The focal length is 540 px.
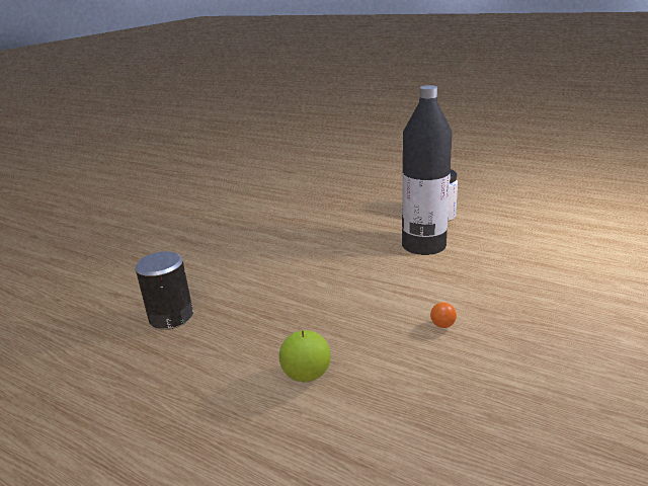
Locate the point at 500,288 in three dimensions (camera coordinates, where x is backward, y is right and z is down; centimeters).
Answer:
(-93.7, 30.5, 7.8)

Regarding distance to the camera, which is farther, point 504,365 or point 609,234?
point 609,234

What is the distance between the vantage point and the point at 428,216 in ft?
3.331

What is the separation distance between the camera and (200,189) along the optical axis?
4.703 feet

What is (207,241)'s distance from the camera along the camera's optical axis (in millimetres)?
1163

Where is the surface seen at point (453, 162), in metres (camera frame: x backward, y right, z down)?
(-1.503, 0.357, -0.223)

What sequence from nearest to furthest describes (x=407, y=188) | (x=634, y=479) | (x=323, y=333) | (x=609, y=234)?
(x=634, y=479)
(x=323, y=333)
(x=407, y=188)
(x=609, y=234)

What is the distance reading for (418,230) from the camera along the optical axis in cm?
103.4

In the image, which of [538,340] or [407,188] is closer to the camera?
[538,340]

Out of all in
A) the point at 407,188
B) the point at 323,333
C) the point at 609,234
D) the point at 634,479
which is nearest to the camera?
the point at 634,479

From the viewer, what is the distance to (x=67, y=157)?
175.9cm

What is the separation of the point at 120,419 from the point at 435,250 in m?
0.629

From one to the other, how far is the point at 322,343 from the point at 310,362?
3.3 centimetres

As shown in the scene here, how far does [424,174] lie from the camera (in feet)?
3.210

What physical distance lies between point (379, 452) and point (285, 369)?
16.9 cm

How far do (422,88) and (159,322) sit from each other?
594 millimetres

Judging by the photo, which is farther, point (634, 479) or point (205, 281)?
point (205, 281)

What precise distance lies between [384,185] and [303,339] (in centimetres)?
72.6

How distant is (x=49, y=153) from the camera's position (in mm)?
1811

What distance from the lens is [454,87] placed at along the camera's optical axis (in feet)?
7.598

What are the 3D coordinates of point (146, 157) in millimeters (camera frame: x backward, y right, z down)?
(-1709, -559, -269)

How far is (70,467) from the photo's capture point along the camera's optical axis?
651 millimetres

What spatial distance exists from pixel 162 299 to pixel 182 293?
3.4cm
